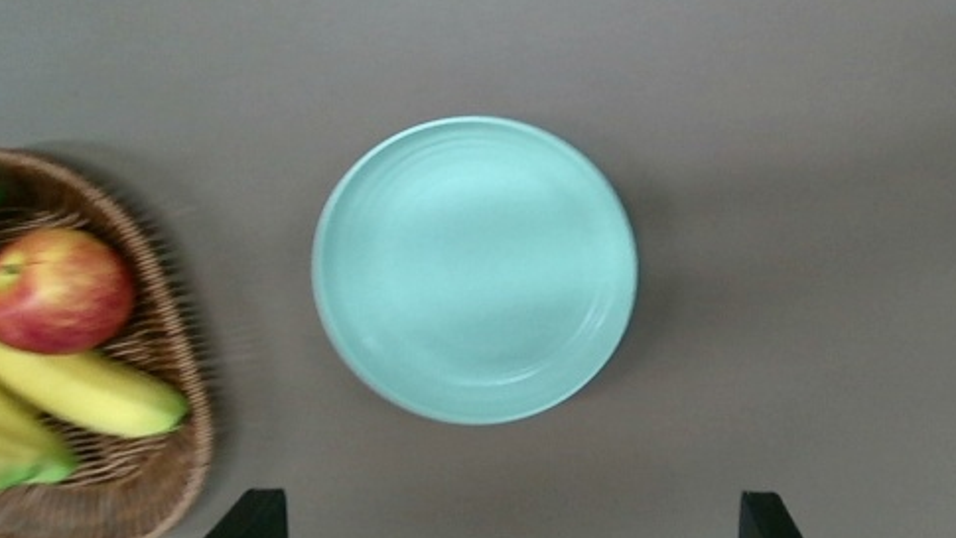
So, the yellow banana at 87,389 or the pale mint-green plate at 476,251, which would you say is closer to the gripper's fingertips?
The pale mint-green plate.
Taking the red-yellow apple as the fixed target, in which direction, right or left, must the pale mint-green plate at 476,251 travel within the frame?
Left.
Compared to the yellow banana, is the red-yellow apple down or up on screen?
Up.
